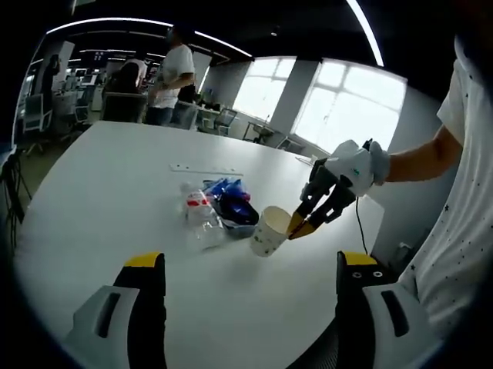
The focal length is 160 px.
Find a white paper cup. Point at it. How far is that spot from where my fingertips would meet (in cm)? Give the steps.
Where the fingertips would meet: at (247, 246), depth ≈ 12.4 cm
White paper cup: at (269, 236), depth ≈ 25.7 cm
Ahead = object depth - fingertip depth = 25.7 - 12.4 = 13.3 cm
Right of the fingertips ≈ 3.4 cm
Down from the fingertips ≈ 3.7 cm
Straight-line distance = √(ahead² + right² + down²) = √(13.3² + 3.4² + 3.7²) = 14.2 cm
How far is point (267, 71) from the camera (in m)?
3.453
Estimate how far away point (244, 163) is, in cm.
80.4
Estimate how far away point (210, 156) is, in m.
0.719
